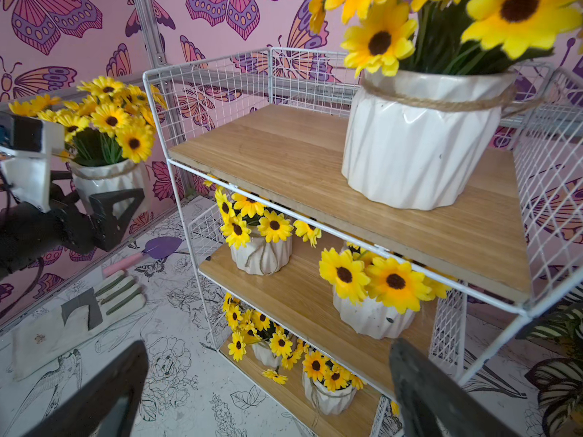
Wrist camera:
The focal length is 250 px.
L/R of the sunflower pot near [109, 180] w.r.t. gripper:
left
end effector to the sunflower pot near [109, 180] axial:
23.3 cm
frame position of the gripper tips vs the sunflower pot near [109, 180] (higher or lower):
lower
